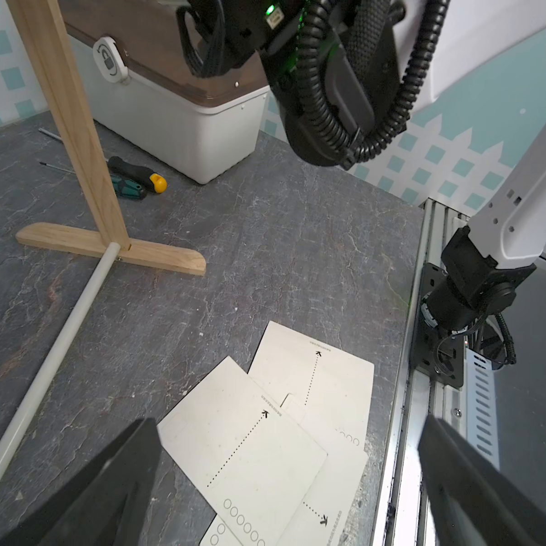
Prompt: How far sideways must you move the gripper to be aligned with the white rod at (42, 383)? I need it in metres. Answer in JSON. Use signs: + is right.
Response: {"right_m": -0.216}

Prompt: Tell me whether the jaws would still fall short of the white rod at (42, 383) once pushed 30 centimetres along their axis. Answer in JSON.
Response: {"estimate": false}

